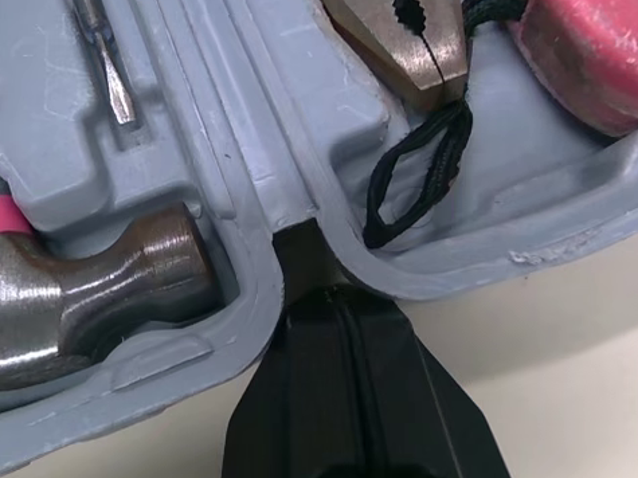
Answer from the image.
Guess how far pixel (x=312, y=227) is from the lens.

about 8.9 cm

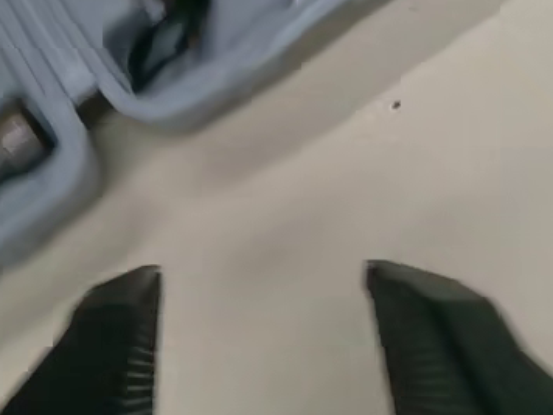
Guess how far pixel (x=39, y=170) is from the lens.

about 14.6 cm

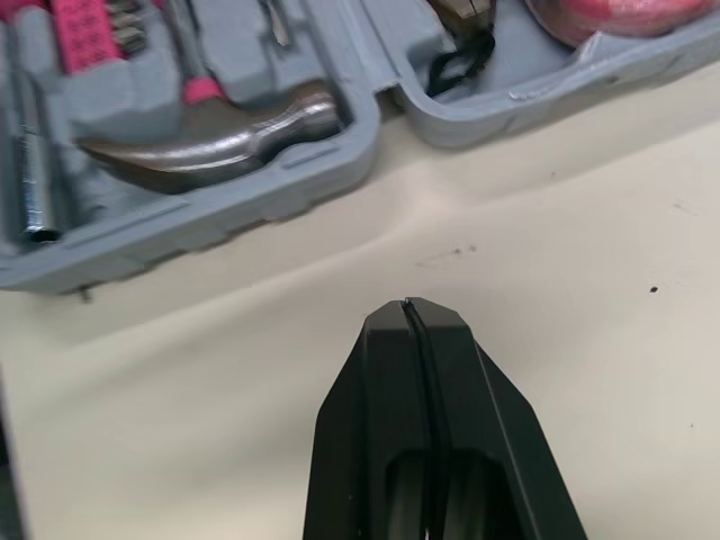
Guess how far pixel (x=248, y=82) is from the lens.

about 13.5 cm

